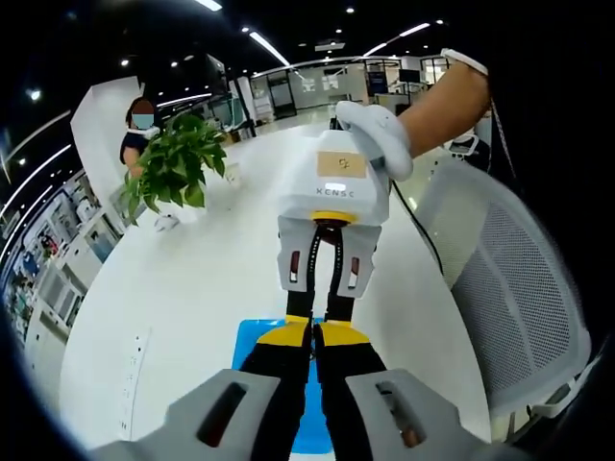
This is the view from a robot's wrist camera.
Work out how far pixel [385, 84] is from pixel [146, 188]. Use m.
That's roughly 6.241 m.
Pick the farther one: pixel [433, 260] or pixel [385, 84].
Pixel [385, 84] is farther.
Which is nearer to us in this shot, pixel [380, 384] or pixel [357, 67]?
Pixel [380, 384] is nearer the lens.
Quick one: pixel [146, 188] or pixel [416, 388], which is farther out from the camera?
Pixel [146, 188] is further away.
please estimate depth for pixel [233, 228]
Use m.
I'd estimate 0.515 m.
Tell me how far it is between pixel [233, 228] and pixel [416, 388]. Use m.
That's roughly 0.535 m.
